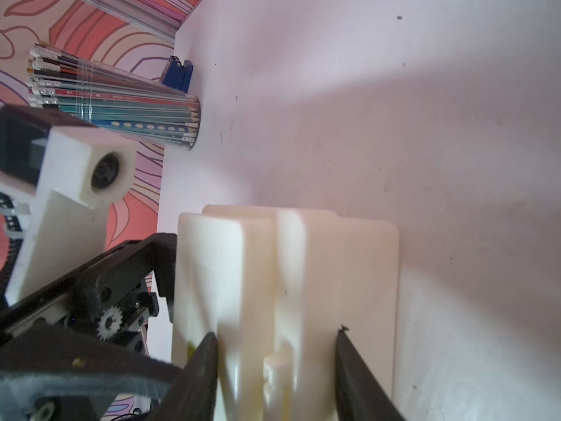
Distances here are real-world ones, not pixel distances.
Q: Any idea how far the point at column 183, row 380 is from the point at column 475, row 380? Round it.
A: Around 12 cm.
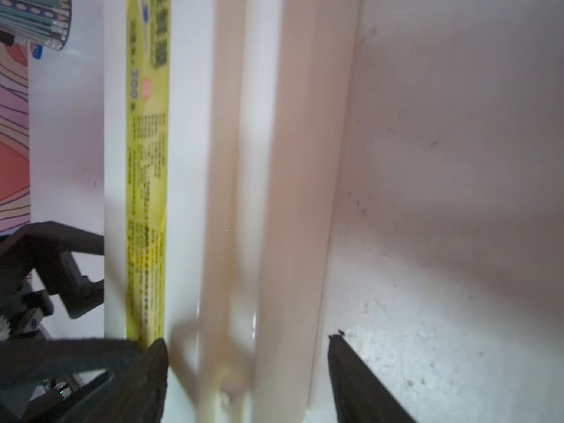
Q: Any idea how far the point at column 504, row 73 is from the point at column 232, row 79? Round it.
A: Around 12 cm.
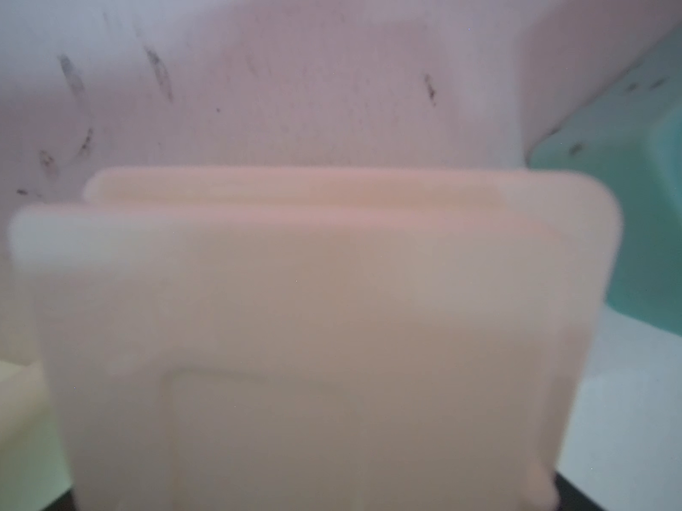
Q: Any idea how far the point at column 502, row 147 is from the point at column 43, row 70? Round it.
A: Around 14 cm.
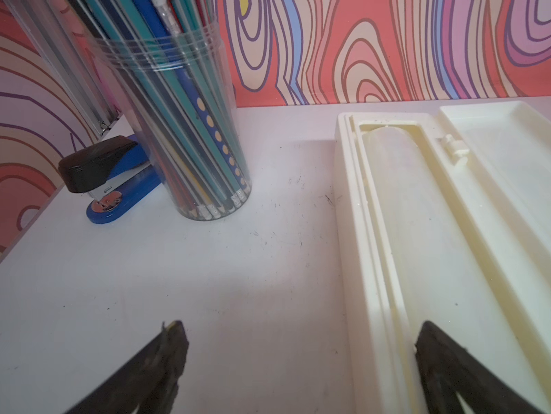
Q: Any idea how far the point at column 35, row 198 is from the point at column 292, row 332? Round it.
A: Around 35 cm.
